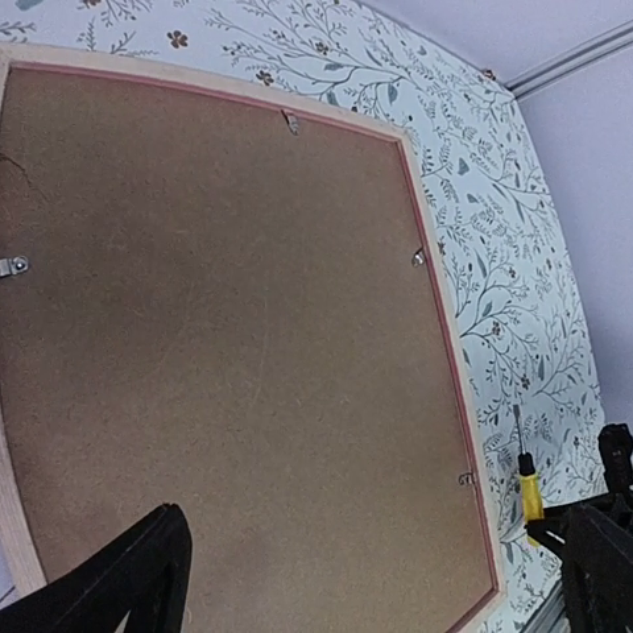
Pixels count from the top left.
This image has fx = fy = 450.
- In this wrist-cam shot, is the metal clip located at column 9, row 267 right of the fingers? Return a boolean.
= False
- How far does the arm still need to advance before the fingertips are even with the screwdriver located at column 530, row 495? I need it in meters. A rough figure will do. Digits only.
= 0.20
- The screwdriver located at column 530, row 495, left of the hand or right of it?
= right
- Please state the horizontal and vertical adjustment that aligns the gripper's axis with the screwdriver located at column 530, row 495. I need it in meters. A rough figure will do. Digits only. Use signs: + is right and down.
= 0.14, 0.22
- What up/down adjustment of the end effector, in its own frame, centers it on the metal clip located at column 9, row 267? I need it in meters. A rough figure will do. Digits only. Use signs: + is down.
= -0.04
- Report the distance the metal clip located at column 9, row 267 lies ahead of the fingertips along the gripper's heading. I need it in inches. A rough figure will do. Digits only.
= 3
